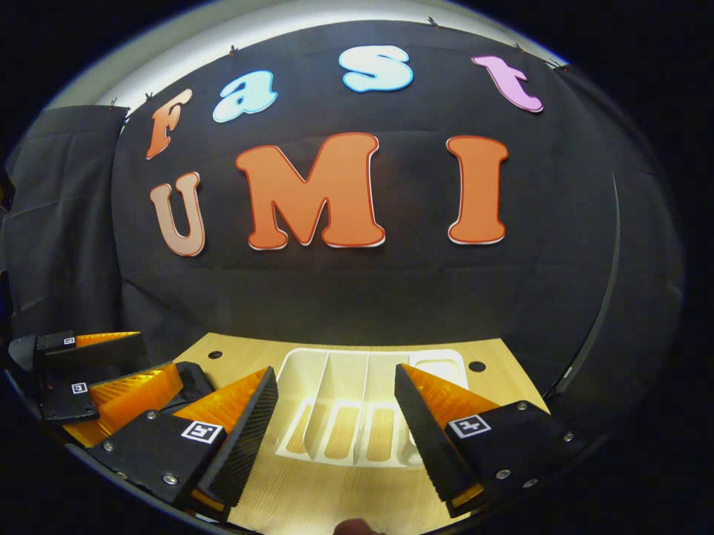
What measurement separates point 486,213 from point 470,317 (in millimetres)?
325

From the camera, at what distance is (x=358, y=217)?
55.8cm

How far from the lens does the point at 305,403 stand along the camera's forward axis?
45.9cm

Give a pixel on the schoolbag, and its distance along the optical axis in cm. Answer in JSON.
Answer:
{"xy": [194, 377], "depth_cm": 45.4}

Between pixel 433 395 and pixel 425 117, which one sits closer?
pixel 433 395

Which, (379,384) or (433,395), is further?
(379,384)

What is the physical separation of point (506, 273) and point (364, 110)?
0.597m

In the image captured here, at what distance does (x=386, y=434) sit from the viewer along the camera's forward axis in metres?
0.358

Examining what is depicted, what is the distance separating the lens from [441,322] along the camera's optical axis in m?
0.632

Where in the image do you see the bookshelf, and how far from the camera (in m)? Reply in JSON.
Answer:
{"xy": [356, 405], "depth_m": 0.455}

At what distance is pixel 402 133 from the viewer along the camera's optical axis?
47.9 cm

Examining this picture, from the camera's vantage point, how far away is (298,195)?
0.555 m

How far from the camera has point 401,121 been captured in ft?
1.539

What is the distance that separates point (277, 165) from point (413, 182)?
13.39 inches

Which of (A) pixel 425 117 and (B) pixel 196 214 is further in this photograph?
(B) pixel 196 214

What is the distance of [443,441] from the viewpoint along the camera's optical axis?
67mm

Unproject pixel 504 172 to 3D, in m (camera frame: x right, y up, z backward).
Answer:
(0.381, 0.272, -0.473)

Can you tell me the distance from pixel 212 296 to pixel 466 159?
0.889 meters

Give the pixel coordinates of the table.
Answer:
[312, 494]

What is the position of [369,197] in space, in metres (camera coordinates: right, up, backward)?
(0.032, 0.186, -0.540)
